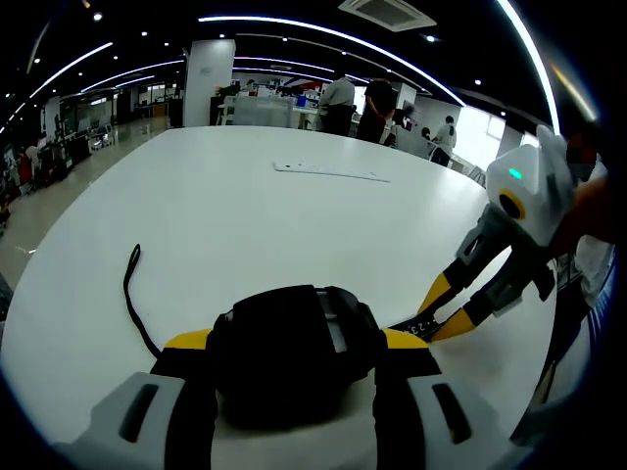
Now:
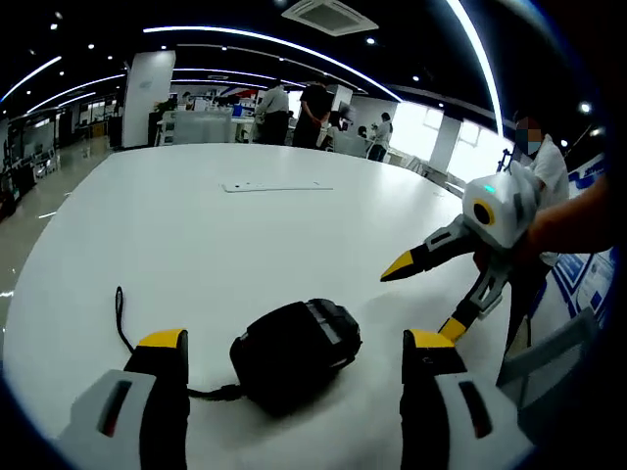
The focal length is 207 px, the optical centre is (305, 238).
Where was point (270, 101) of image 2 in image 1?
[333, 92]
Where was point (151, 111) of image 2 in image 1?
[213, 95]
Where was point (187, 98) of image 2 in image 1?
[251, 86]
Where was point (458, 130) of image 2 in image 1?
[519, 143]
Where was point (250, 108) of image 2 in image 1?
[314, 100]
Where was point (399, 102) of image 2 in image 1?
[462, 106]
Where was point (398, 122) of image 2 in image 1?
[461, 128]
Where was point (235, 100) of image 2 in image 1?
[299, 91]
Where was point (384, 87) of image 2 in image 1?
[447, 89]
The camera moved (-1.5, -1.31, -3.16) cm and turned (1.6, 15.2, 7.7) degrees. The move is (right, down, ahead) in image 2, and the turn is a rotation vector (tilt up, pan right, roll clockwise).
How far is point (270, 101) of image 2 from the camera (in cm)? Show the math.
In image 1: (333, 92)
Lens distortion: too large to triangulate
Estimated depth ≈ 238.1 cm
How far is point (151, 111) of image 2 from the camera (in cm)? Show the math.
In image 1: (213, 95)
Lens distortion: too large to triangulate
Estimated depth ≈ 312.0 cm
